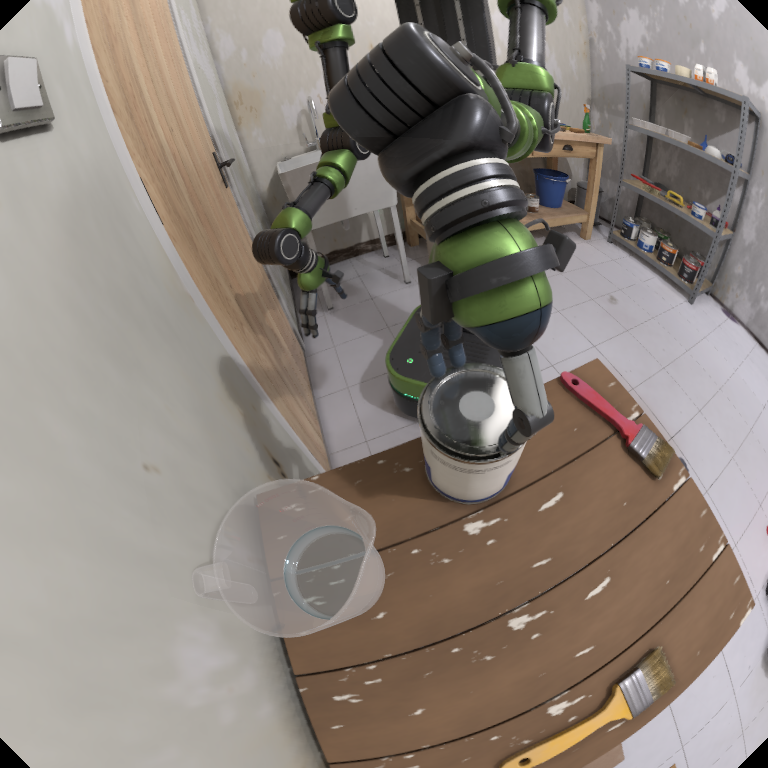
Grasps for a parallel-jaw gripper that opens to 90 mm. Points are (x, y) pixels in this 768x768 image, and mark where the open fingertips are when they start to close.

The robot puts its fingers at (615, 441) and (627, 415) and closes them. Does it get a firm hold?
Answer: Yes

